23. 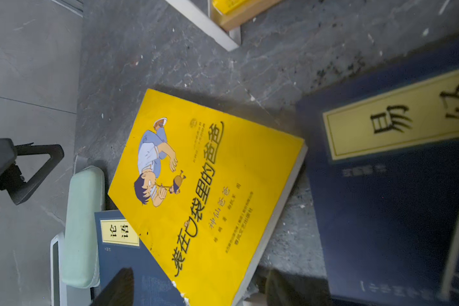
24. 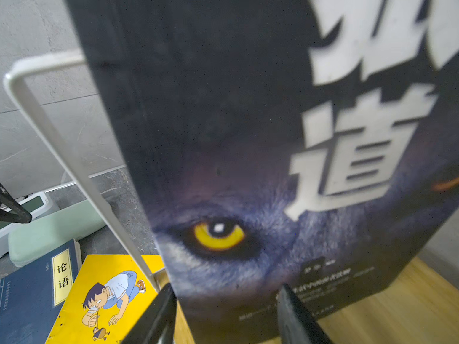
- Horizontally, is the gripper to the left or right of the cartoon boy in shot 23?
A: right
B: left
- A
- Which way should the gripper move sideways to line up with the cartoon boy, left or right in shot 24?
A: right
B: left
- B
